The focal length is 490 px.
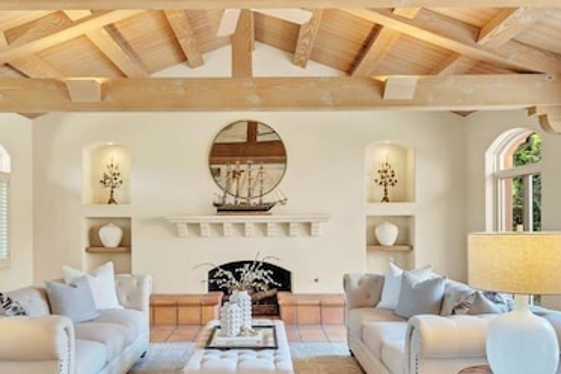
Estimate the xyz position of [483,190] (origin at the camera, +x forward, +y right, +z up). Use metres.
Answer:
(6.30, 2.54, -0.07)

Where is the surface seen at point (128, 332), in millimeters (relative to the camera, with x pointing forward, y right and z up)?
(3826, -1247, -1195)

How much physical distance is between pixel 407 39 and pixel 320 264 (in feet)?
9.83

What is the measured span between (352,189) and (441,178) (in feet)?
4.04

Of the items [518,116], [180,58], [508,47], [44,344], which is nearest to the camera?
[44,344]

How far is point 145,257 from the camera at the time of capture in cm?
652

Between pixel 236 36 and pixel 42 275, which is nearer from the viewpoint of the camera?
pixel 236 36

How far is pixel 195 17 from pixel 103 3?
304 centimetres

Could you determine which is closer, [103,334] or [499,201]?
[103,334]

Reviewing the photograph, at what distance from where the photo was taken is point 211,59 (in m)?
6.74

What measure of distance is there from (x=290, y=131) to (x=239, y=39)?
2.18 m

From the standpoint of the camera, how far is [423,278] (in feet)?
14.1

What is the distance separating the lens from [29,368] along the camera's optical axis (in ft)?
8.08

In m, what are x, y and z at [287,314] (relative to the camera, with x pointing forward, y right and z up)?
(6.20, 0.08, -1.67)

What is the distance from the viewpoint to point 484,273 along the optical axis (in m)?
2.29

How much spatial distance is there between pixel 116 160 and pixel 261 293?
2.83 meters

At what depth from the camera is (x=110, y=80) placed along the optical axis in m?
4.49

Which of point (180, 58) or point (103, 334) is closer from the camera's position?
point (103, 334)

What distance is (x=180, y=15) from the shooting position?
16.1ft

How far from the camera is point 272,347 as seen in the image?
11.1 feet

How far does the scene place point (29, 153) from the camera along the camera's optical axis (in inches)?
254

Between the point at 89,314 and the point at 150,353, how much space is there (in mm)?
908

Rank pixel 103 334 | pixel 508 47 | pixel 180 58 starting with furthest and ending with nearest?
pixel 180 58, pixel 508 47, pixel 103 334
